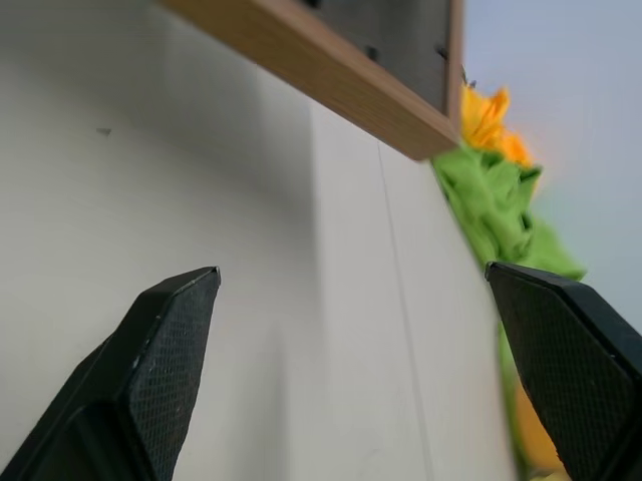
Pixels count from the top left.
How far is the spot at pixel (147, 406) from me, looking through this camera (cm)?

I'd say 6.1 centimetres.

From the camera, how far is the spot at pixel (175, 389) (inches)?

Approximately 2.8 inches.

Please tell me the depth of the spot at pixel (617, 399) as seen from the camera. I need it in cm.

Roughly 5.8 centimetres.

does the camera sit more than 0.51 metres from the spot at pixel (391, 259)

Nope.

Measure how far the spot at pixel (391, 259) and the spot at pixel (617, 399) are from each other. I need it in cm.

Roughly 24.0 centimetres.

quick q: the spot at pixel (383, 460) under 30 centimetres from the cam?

Yep.

